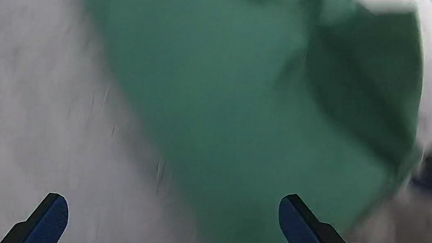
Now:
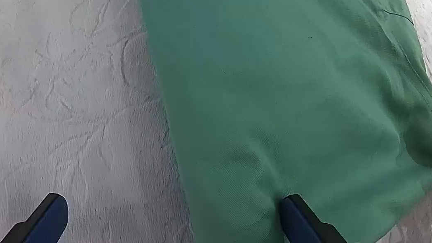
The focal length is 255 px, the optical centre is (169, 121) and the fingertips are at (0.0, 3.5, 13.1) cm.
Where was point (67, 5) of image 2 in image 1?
[63, 106]
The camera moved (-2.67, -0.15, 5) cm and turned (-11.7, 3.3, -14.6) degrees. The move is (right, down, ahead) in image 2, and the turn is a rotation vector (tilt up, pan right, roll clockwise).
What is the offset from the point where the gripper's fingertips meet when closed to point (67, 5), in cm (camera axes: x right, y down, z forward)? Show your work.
In image 1: (63, 106)
Lens distortion: too large to triangulate
Depth ≈ 16.1 cm
Right of the camera ≈ -7.4 cm
Down from the camera ≈ -8.4 cm
From the fingertips = (right, down, depth) - fingertips = (-7.4, -8.4, 16.1) - (0.0, 3.5, 13.1) = (-7.4, -11.9, 3.0) cm
Between the fingers? no
